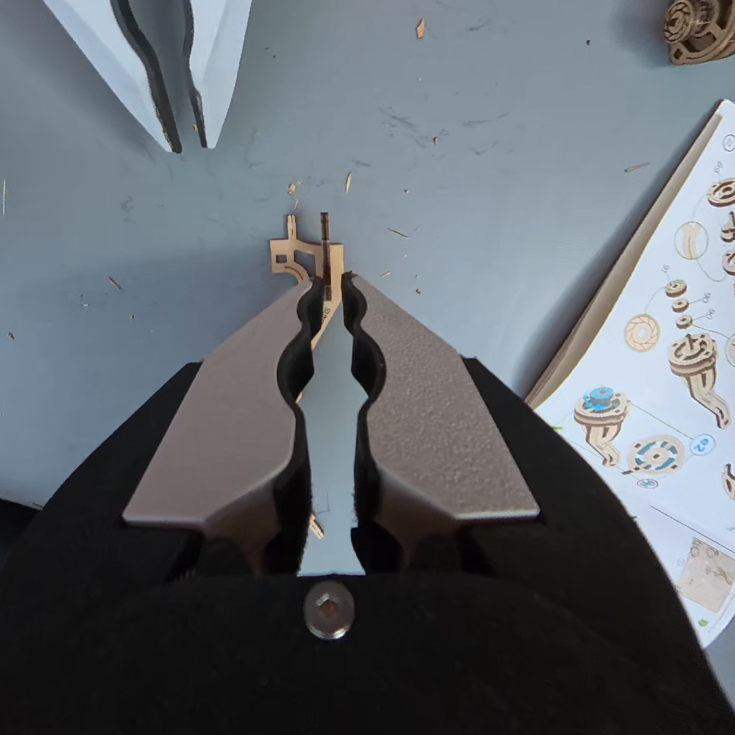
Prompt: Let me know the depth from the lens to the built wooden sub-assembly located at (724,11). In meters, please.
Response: 0.138 meters

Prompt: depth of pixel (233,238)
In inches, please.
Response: 6.3 inches

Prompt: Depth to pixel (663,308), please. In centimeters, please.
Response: 17.4 centimeters

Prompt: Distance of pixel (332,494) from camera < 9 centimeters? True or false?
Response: false

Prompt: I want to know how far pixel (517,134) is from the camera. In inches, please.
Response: 6.3 inches

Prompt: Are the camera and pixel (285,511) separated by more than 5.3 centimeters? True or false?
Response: true

